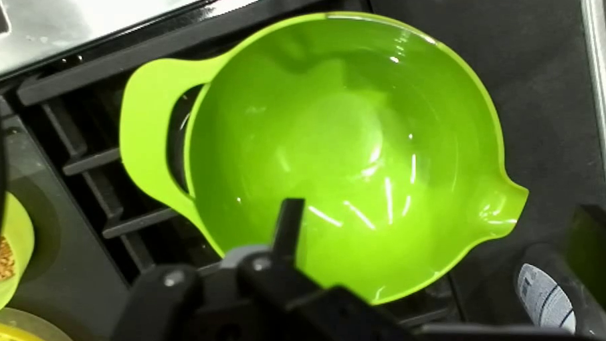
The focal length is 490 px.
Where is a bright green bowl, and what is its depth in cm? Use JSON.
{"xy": [345, 120], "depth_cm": 35.7}
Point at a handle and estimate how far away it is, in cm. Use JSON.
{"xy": [164, 77], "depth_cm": 27.5}
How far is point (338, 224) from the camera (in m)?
0.364
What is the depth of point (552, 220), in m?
0.530
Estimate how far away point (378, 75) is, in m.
0.324
